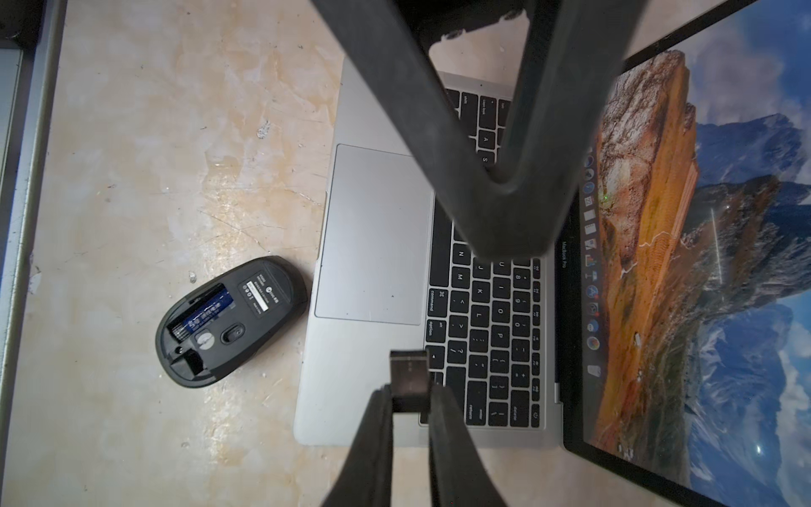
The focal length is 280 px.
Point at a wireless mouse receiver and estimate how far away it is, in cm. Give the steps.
Pixel: (408, 366)
Opposite edges: (410, 350), (411, 413)
Size in pixels = √((411 − 410)² + (413 − 350)²) = 63 px
True size ≈ 1.9 cm
Depth = focal length × true size ÷ size in pixels = 280 × 1.9 ÷ 63 = 8.4 cm
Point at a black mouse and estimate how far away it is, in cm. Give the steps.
Pixel: (233, 320)
Opposite edges: (205, 283), (255, 353)
Size in pixels = √((255 − 205)² + (353 − 283)²) = 86 px
True size ≈ 5.7 cm
Depth = focal length × true size ÷ size in pixels = 280 × 5.7 ÷ 86 = 18.6 cm
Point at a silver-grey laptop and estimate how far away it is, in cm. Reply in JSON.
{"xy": [372, 229], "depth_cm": 23.6}
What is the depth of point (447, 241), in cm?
24.3
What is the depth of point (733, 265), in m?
0.164
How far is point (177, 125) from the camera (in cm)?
23.0
